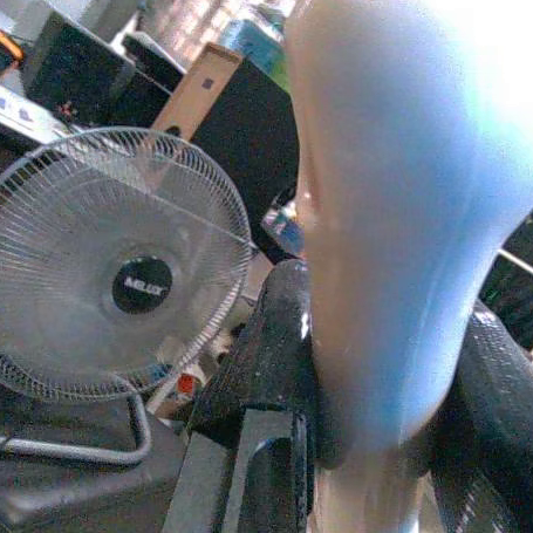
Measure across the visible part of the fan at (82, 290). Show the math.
Real size ≈ 46.1 cm
Opposite edges: (22, 393), (172, 137)
Size in the image = √((172 - 22)² + (393 - 137)²) = 297 px
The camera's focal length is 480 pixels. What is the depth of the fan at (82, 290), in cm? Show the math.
Distance from the camera = focal length · real size / size in the image = 480 · 46.1 / 297 = 74.5 cm
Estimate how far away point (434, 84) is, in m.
0.06
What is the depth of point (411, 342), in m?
0.06
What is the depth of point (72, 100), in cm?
104.1
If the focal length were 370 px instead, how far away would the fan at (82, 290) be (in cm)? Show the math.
Distance from the camera = focal length · real size / size in the image = 370 · 46.1 / 297 = 57.4 cm
